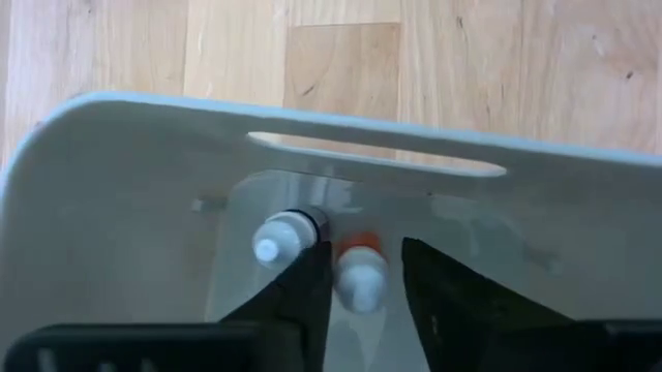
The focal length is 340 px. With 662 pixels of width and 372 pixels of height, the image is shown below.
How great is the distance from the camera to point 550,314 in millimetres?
61

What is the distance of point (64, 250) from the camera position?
0.232ft

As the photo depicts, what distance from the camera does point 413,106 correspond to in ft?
0.413

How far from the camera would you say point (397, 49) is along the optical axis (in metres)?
0.126

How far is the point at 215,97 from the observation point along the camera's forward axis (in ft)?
0.442

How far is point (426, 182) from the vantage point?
0.121 meters

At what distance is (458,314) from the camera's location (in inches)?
2.71

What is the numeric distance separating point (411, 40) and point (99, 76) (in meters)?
0.130

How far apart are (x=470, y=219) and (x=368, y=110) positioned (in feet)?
0.180

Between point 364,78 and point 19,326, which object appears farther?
point 364,78

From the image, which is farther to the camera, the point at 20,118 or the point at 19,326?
the point at 20,118

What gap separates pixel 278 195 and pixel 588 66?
122 millimetres

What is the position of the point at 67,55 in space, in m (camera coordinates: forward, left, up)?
(0.143, 0.115, 0.058)

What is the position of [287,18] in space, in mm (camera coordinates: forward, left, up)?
(131, 18, 68)

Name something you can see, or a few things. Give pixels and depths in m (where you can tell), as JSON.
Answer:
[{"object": "clear bin", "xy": [125, 176]}, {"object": "orange-collared bottle", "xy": [359, 278], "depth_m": 0.090}]

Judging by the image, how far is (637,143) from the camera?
11.8 centimetres

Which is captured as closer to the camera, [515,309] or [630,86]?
[515,309]

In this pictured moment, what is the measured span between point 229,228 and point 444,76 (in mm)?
101
